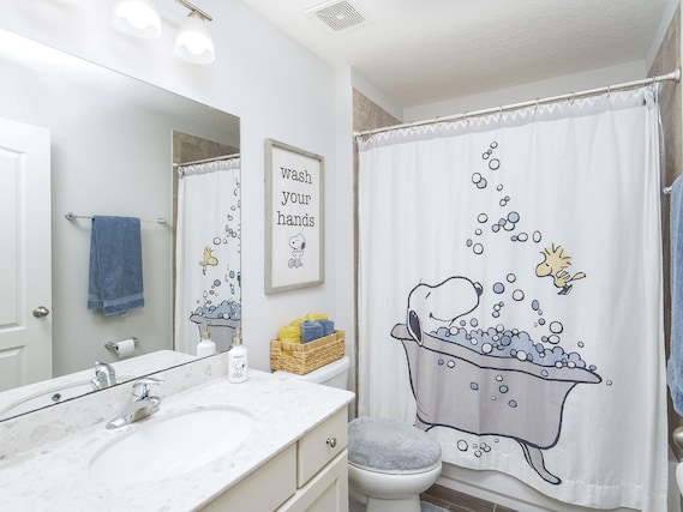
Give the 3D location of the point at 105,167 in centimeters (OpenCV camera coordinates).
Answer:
(-73, -27, 114)

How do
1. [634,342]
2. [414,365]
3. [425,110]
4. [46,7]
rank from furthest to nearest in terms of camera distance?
[425,110] → [414,365] → [634,342] → [46,7]

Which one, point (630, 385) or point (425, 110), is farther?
point (425, 110)

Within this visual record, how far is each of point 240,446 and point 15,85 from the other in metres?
1.10

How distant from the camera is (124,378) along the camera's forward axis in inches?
46.6

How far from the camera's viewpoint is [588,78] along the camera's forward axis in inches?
88.2

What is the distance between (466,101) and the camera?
2.63 meters

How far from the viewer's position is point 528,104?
5.79 ft

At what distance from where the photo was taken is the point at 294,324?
1.84m

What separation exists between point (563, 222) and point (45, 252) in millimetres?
1974

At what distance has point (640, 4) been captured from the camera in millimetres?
1607

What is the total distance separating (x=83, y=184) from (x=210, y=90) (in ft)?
2.05

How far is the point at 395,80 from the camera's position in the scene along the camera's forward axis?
2365 millimetres

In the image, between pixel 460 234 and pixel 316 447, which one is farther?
pixel 460 234

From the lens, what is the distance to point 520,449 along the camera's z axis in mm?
1791

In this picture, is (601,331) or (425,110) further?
(425,110)

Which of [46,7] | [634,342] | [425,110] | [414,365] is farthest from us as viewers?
[425,110]

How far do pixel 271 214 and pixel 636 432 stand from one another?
188 cm

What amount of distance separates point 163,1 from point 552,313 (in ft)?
6.63

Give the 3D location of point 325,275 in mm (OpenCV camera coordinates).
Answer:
(-92, 114, 2175)

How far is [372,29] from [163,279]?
1.52 meters

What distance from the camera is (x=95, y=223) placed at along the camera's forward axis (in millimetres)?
1122

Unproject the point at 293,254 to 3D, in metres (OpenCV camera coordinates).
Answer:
(-0.25, -0.01, 1.89)
